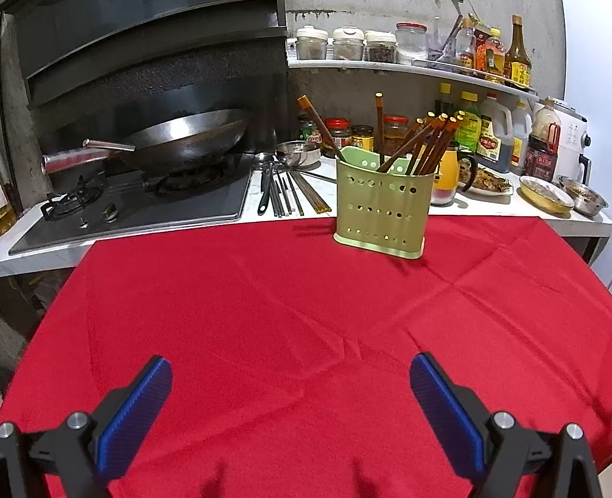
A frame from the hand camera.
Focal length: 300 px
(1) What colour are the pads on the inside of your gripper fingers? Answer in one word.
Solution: Blue
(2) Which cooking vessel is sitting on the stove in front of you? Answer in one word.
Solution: Wok
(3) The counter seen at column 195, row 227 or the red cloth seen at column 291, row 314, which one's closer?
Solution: the red cloth
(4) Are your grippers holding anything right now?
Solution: No, they're empty.
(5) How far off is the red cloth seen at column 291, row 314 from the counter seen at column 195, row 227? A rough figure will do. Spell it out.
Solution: twenty-eight centimetres
